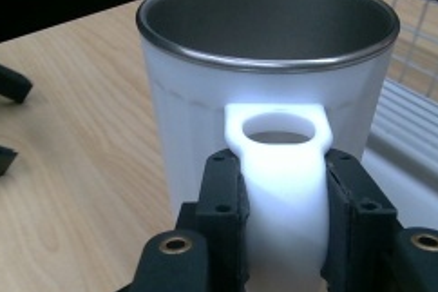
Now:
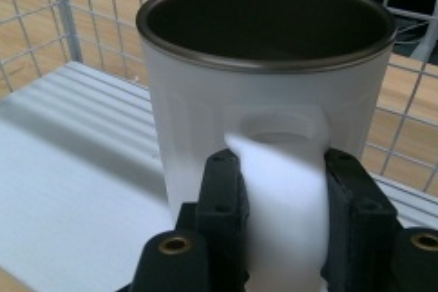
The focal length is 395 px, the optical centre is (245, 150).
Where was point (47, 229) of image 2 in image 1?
hidden
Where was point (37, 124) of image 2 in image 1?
hidden
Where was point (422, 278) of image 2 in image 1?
on the gripper
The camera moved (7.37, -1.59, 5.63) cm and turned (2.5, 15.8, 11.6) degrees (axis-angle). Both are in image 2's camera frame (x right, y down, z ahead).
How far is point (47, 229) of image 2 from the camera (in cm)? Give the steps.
Same point in image 1: hidden, so can't triangulate
Estimated depth ≈ 19.6 cm
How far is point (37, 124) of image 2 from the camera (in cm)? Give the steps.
Same point in image 1: hidden, so can't triangulate
Estimated depth ≈ 25.6 cm
